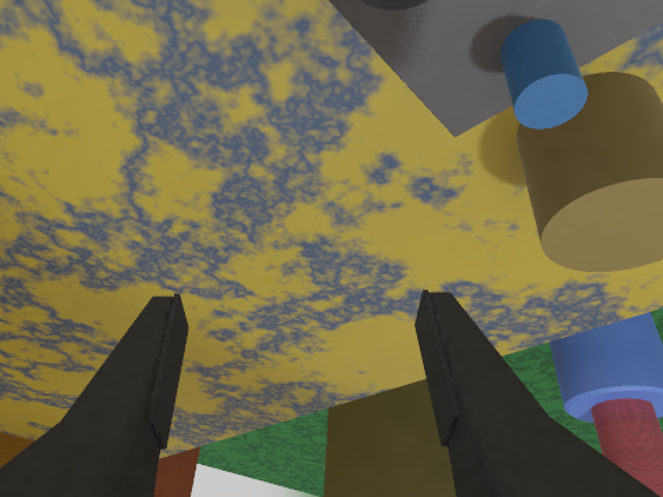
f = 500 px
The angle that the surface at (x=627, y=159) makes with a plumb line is 0°.
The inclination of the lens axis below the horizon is 36°.
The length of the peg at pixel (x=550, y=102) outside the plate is 0.9 inches.
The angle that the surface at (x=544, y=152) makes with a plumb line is 0°.
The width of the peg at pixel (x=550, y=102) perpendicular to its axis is 0.6 inches.
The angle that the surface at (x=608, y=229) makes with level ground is 0°.
